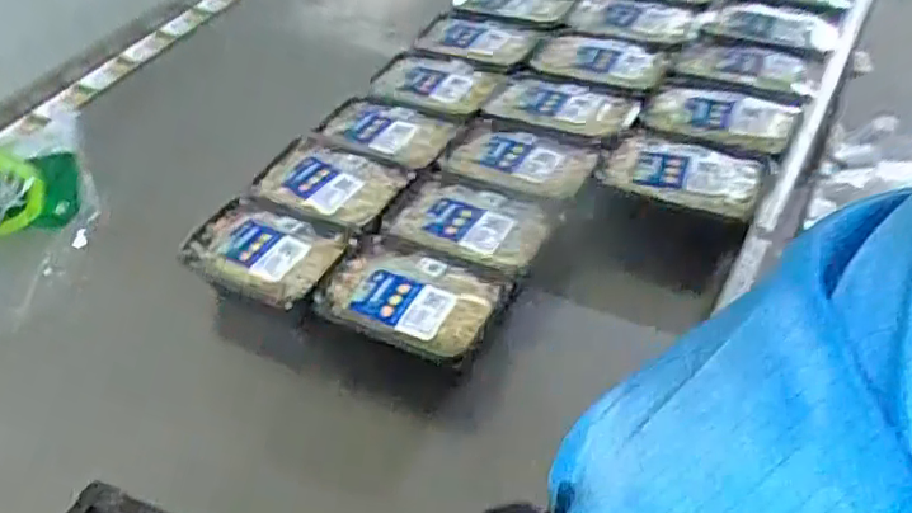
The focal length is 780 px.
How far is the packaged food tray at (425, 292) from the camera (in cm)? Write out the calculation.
Edges: (324, 277), (485, 331)
True size ≈ 17.4 cm
Size in pixels = sqrt((485 - 324)^2 + (331 - 277)^2) = 170 px
Distance from the camera = focal length * true size / size in pixels = 780 * 17.4 / 170 = 79.8 cm
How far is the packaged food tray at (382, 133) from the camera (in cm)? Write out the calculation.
Edges: (316, 131), (466, 127)
True size ≈ 18.8 cm
Size in pixels = sqrt((466 - 316)^2 + (131 - 127)^2) = 150 px
Distance from the camera = focal length * true size / size in pixels = 780 * 18.8 / 150 = 97.8 cm
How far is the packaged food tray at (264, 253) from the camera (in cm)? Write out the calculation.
Edges: (194, 229), (327, 272)
True size ≈ 15.4 cm
Size in pixels = sqrt((327 - 194)^2 + (272 - 229)^2) = 140 px
Distance from the camera = focal length * true size / size in pixels = 780 * 15.4 / 140 = 85.8 cm
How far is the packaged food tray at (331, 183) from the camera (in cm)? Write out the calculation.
Edges: (250, 193), (413, 173)
True size ≈ 19.5 cm
Size in pixels = sqrt((413 - 250)^2 + (193 - 173)^2) = 164 px
Distance from the camera = focal length * true size / size in pixels = 780 * 19.5 / 164 = 92.7 cm
